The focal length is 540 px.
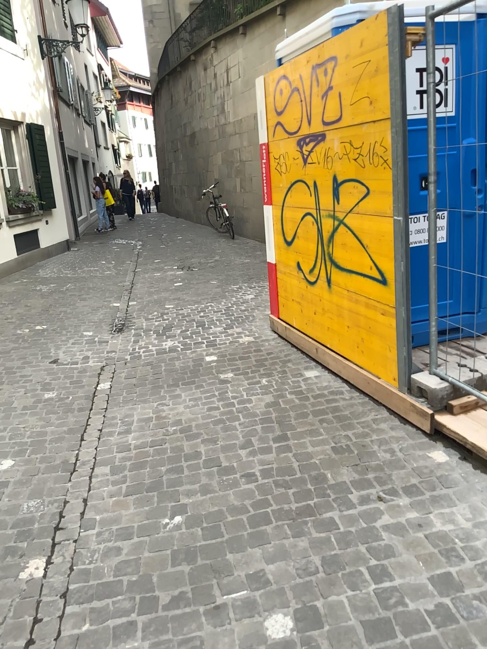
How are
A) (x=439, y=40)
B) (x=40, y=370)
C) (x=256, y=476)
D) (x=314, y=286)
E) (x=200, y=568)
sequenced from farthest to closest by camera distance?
1. (x=40, y=370)
2. (x=314, y=286)
3. (x=439, y=40)
4. (x=256, y=476)
5. (x=200, y=568)

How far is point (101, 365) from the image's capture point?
14.5 ft

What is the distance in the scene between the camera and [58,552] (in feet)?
7.47

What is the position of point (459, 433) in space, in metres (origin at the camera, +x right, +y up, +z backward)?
(1.09, -0.58, -2.71)

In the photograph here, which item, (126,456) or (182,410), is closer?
(126,456)

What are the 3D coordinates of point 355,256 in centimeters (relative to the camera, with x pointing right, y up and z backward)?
(70, 38, -334)

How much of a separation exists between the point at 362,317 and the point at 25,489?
216 centimetres

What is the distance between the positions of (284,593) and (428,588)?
1.67 ft

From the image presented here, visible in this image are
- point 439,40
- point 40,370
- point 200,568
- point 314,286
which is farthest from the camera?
point 40,370

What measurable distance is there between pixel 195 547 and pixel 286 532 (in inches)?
15.2

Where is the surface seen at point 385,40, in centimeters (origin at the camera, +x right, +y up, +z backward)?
(71, 136, -265)

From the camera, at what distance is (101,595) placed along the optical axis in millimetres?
2023

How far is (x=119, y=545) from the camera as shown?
229cm

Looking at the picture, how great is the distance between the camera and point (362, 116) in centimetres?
296

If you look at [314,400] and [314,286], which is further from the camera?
[314,286]

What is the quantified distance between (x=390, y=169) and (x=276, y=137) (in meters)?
1.60

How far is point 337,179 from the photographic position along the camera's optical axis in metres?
3.40

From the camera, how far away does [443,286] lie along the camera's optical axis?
3.90 meters

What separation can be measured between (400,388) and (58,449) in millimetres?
2013

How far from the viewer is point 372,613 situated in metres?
1.83

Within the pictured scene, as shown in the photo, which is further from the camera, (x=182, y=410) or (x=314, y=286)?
(x=314, y=286)

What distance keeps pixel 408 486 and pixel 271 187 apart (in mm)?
2728

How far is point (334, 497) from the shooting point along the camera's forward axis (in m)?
2.45
